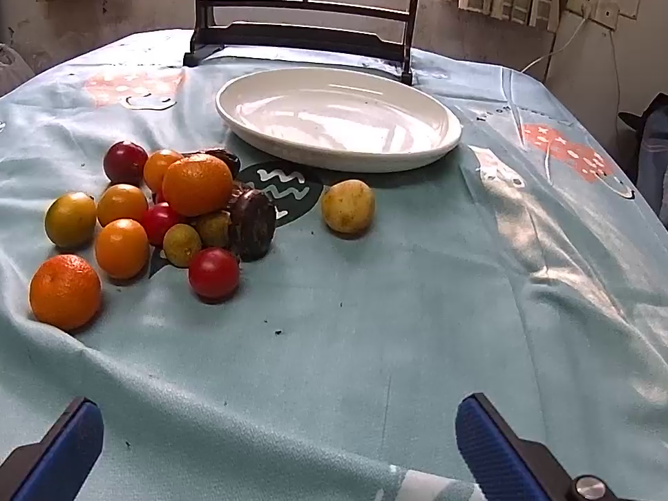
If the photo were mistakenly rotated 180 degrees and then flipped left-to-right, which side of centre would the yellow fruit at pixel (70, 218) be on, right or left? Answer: Left.
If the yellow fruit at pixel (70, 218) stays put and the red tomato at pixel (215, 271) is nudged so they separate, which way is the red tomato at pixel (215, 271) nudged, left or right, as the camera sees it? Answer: Right.
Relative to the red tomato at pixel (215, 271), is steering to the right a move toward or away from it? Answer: Away from.
